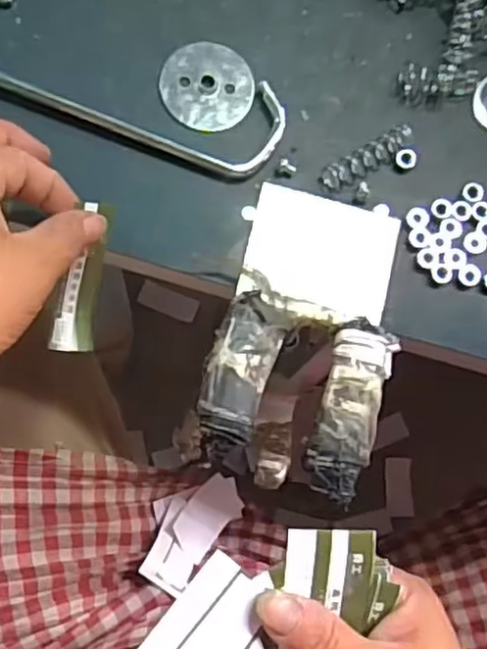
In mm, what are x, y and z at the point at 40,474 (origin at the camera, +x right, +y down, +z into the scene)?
(-134, 100, 412)

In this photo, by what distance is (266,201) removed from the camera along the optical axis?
13.25 inches

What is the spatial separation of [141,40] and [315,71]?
0.294 ft

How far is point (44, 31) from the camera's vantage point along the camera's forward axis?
343mm

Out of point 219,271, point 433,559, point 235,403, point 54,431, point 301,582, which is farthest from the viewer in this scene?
point 433,559

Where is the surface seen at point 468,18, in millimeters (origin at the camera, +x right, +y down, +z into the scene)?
(114, -154, 373)

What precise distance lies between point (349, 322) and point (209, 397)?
2.84 inches

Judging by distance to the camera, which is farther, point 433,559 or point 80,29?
point 433,559

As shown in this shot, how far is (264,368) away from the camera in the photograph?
288mm

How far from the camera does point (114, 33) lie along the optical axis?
348 millimetres

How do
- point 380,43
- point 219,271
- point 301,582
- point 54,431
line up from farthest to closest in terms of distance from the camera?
point 54,431 → point 380,43 → point 219,271 → point 301,582

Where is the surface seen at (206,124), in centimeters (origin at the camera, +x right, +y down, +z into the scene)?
(-2.0, -9.8, 34.5)

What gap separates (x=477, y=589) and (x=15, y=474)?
34.1 cm

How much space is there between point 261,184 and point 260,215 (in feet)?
0.056

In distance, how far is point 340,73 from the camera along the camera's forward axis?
1.192ft

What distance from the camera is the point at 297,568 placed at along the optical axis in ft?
0.803

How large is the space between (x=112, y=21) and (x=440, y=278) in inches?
8.27

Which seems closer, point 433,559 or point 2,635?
point 2,635

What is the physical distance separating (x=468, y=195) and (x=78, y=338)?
210mm

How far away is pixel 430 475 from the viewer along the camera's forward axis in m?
0.921

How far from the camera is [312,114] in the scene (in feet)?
1.166

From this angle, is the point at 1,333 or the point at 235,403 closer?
the point at 1,333

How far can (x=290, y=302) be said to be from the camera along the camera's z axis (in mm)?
299
